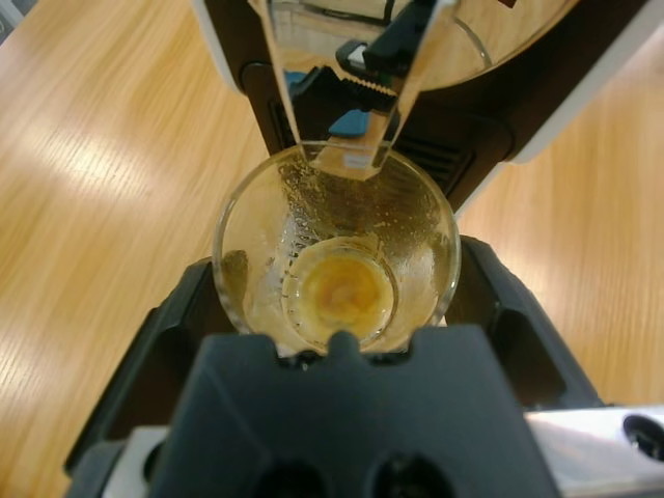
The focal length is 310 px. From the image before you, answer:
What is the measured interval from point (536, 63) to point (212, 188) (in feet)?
0.673

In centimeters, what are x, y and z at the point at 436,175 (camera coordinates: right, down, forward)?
(3.6, -3.4, 11.3)

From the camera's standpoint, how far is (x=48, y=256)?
0.676 ft

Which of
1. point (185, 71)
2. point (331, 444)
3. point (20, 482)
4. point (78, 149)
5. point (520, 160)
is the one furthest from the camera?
point (185, 71)

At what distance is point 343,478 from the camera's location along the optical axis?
1.54 inches

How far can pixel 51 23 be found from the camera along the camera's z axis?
0.268 metres

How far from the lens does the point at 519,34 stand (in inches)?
2.43

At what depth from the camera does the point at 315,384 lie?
0.050 m

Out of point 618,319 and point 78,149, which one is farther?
point 78,149

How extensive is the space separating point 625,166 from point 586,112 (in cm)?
5.2

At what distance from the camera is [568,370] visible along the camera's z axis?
64 mm

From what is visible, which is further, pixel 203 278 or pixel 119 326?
pixel 119 326

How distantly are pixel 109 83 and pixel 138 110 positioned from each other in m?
0.041

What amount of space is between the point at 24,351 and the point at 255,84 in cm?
22.4

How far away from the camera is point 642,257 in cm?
20.7

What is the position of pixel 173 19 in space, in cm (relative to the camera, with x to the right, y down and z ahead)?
(-14.6, -22.1, 26.7)

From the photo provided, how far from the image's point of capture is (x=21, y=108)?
242mm
